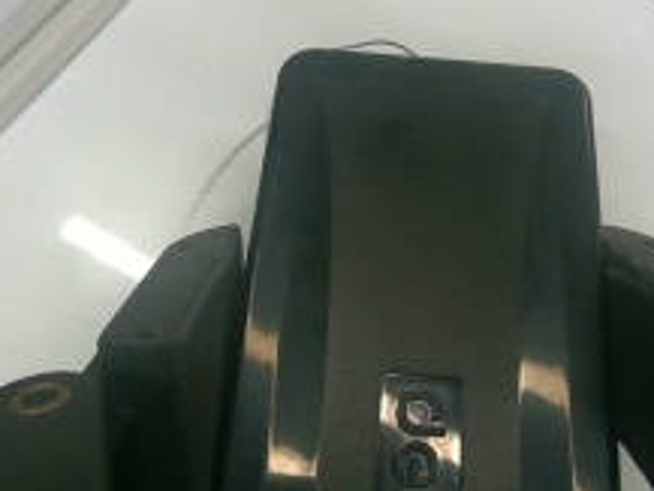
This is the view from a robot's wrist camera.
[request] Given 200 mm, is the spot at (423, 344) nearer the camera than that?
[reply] Yes
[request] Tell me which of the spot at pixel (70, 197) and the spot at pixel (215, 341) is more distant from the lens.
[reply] spot at pixel (70, 197)
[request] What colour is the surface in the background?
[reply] White or light grey
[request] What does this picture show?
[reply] A close-up of a dark, rounded-corner object with raised lettering on it, between dark gripper fingers, against a pale, shiny surface with a thin curved line on it.
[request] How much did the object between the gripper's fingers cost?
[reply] Can't tell from the photo
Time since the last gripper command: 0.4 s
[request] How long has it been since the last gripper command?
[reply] It has been 0.4 seconds since the last gripper command.
